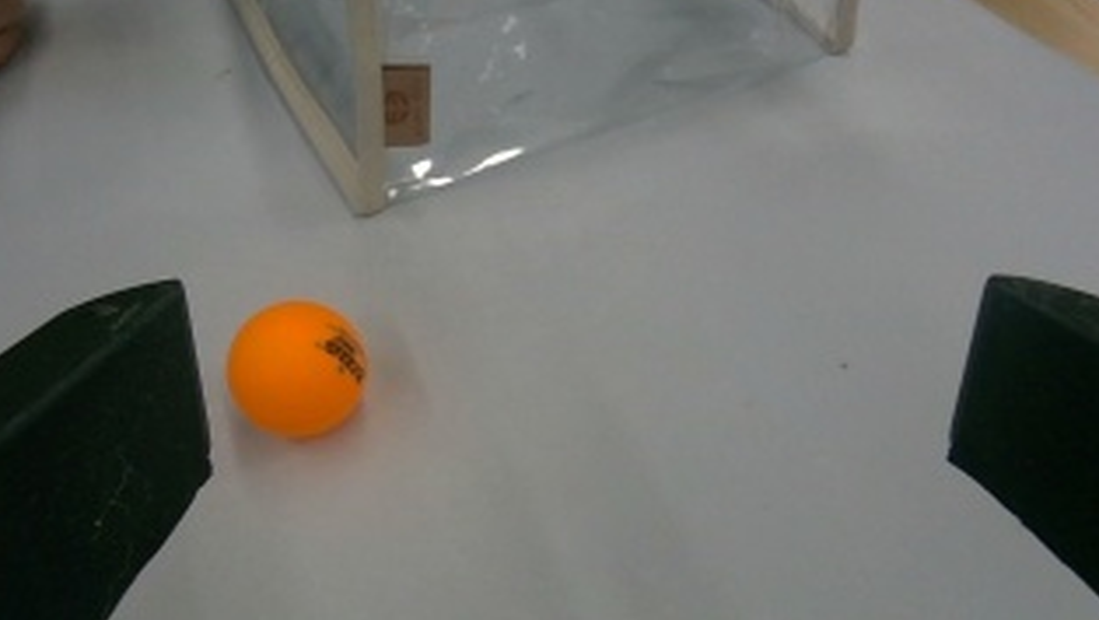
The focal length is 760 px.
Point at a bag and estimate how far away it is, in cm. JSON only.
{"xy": [362, 71], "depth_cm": 25.5}
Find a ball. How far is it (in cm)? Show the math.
Position in the image: (299, 369)
Edges: (299, 299), (299, 439)
Span in the image = 439 - 299 = 140 px
Actual span ≈ 4.0 cm
Distance = focal length × actual span / span in the image = 760 × 4.0 / 140 = 21.7 cm
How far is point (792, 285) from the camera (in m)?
0.273
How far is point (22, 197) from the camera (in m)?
0.301
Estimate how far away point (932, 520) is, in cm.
21.8
